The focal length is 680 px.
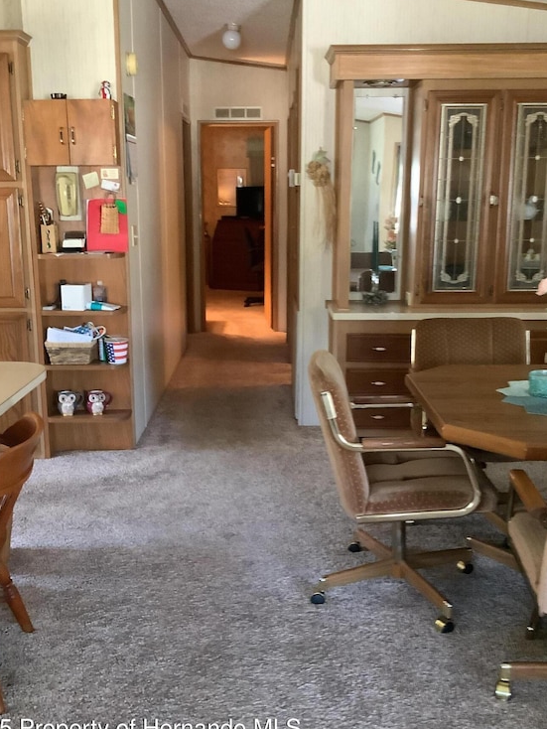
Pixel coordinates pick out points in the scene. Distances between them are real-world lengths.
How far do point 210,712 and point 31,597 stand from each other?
92 centimetres

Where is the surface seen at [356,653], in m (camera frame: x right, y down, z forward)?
(0.27, 0.93, 2.23)

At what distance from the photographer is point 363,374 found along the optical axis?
404 centimetres

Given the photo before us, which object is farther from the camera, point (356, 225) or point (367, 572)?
point (356, 225)

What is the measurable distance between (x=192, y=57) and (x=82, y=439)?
424cm

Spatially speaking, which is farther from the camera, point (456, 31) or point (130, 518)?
point (456, 31)

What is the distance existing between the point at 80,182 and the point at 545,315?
2.75 metres

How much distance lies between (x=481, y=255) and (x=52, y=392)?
266 cm

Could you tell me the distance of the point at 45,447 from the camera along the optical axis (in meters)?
3.88

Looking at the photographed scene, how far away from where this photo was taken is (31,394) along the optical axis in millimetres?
3869

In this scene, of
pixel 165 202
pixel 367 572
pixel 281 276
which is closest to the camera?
pixel 367 572

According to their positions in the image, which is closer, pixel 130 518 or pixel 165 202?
pixel 130 518

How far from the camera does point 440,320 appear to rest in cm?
322

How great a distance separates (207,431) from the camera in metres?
4.33

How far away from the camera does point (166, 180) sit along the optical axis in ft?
17.1

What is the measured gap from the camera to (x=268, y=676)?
83.2 inches

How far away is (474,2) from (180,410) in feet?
10.5

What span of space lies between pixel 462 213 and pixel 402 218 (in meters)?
0.40

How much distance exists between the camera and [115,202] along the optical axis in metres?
3.66

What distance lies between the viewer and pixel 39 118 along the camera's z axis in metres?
3.48

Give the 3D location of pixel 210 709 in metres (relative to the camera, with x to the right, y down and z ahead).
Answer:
(-0.18, 0.99, 1.98)

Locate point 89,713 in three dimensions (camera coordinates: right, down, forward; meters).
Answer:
(-0.53, 1.00, 1.96)

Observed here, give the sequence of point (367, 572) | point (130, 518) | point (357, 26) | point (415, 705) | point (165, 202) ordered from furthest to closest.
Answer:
point (165, 202) → point (357, 26) → point (130, 518) → point (367, 572) → point (415, 705)
